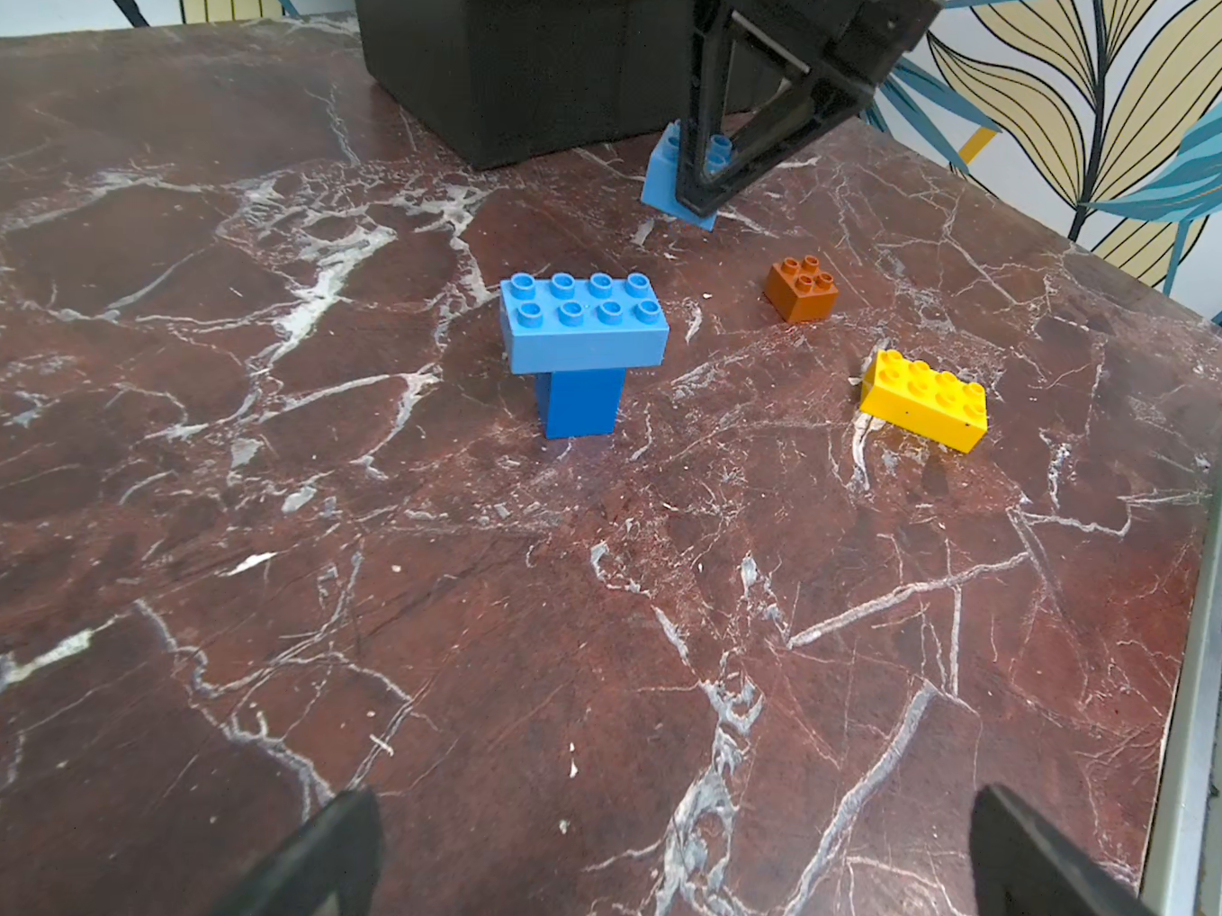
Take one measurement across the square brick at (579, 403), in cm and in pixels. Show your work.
True span ≈ 3.6 cm
Endpoints: (538, 406), (619, 402)
Span in the image = √((619 − 538)² + (406 − 402)²) = 81 px
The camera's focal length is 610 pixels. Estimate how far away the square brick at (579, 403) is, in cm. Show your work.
Distance = focal length × true span / span in the image = 610 × 3.6 / 81 = 27.1 cm
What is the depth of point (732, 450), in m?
0.298
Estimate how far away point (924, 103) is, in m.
0.638
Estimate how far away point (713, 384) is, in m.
0.325
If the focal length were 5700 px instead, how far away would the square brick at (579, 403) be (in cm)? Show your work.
Distance = focal length × true span / span in the image = 5700 × 3.6 / 81 = 253.3 cm
